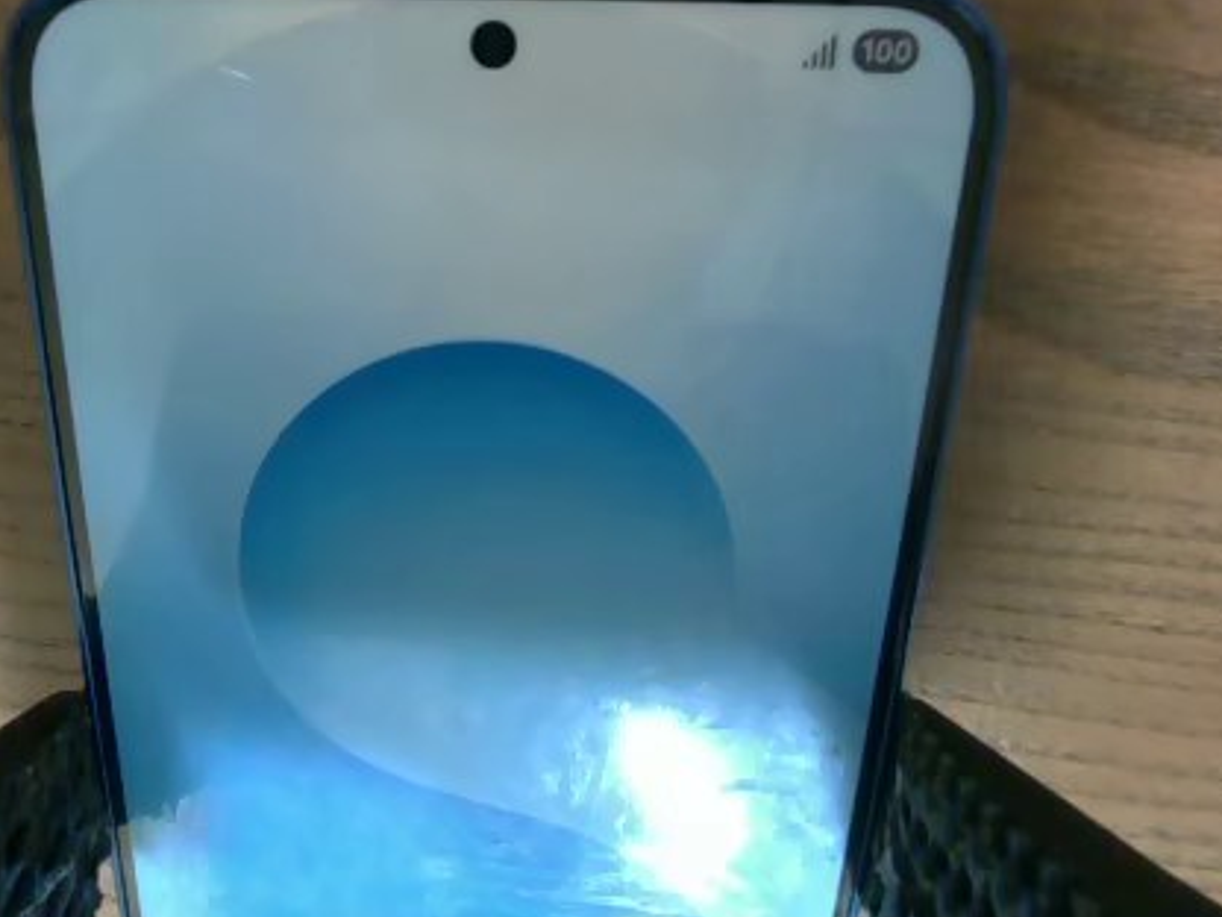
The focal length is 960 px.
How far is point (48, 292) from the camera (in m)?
0.076
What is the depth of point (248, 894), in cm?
9.6
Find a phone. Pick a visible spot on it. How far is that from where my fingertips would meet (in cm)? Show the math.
Where the fingertips would meet: at (487, 750), depth ~ 9.5 cm
Phone: at (506, 236), depth ~ 7.3 cm
Forward = object depth - fingertip depth = 7.3 - 9.5 = -2.2 cm
Right of the fingertips ~ 0.2 cm
Down from the fingertips ~ -4.7 cm
Total distance = sqrt(forward**2 + right**2 + down**2) = sqrt((-2.2)**2 + 0.2**2 + (-4.7)**2) = 5.2 cm
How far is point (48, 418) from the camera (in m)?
0.089
